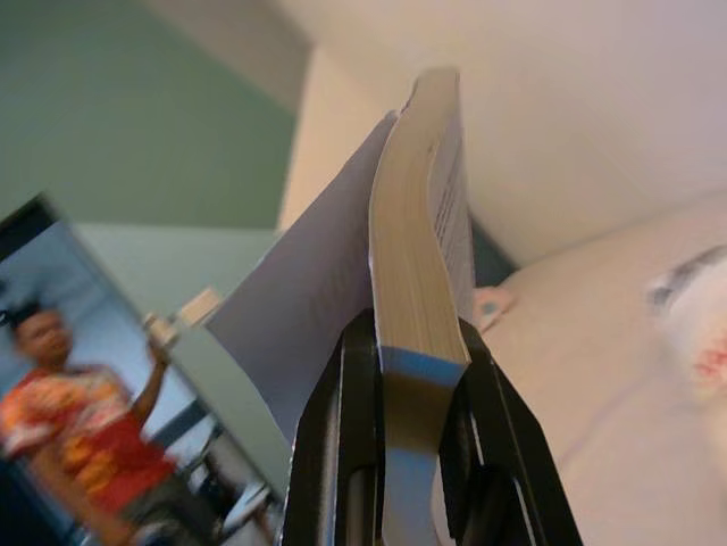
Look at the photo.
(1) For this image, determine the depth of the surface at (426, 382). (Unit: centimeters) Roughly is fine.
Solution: ~8 centimeters
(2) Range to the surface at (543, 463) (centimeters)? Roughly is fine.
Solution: ~7 centimeters
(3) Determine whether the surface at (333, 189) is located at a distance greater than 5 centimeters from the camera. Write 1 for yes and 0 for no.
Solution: 1
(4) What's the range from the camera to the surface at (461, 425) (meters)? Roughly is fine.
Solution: ~0.07 meters
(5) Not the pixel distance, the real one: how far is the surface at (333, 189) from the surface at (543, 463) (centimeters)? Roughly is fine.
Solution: ~8 centimeters
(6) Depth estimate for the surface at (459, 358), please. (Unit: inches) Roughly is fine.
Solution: ~3 inches
